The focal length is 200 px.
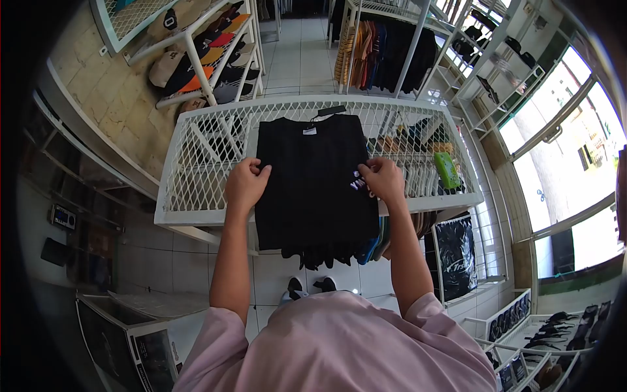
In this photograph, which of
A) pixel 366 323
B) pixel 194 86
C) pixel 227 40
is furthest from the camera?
pixel 227 40

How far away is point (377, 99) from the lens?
101.0 cm

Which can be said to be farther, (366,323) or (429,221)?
(429,221)

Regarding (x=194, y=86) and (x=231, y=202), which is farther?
(x=194, y=86)

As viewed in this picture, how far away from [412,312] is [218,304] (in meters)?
0.38

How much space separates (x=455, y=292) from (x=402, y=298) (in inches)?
27.05

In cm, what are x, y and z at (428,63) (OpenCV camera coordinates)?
(101.0, -128.4, 146.3)

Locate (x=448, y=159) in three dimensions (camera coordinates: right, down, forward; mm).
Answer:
(347, -99, 484)

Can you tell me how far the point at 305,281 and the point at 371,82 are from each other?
1.93 metres

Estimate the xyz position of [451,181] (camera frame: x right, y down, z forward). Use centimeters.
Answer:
(34.0, -3.7, 46.4)

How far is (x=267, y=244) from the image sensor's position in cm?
43.8

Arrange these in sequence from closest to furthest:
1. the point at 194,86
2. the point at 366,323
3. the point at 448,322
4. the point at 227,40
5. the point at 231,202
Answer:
the point at 448,322
the point at 366,323
the point at 231,202
the point at 194,86
the point at 227,40

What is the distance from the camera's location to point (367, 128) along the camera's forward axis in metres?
0.91

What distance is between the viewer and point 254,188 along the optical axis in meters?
0.39

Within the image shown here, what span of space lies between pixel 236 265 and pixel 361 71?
75.29 inches

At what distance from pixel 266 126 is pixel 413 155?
682 millimetres

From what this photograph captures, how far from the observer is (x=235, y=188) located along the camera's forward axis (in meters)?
0.37

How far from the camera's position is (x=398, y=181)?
403 mm

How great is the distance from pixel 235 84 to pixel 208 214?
87.6cm

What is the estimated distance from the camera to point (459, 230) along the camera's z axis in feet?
2.86

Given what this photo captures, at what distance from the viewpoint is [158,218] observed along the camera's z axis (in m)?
0.41

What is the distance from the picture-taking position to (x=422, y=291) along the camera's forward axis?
0.34 metres
